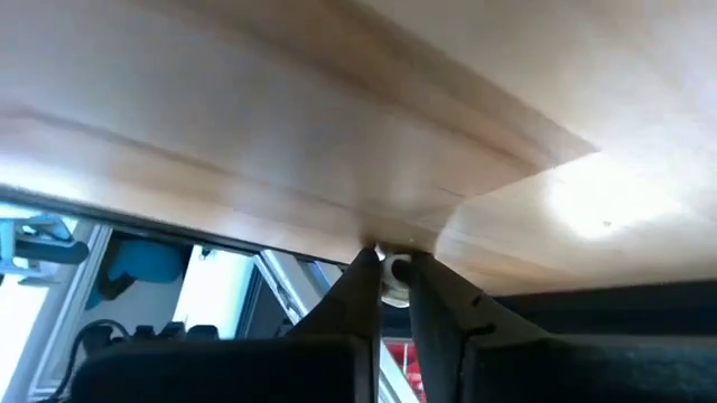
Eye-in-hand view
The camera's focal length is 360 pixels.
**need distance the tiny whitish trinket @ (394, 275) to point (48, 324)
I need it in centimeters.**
Just about 286.3 centimeters.

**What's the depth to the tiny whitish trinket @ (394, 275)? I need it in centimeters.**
Estimated at 10.3 centimeters.

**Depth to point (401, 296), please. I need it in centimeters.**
About 10.5 centimeters from the camera.

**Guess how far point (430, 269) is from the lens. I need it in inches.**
Around 3.5 inches.

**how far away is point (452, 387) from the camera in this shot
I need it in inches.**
Depth: 2.6 inches.

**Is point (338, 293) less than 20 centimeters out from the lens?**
Yep.

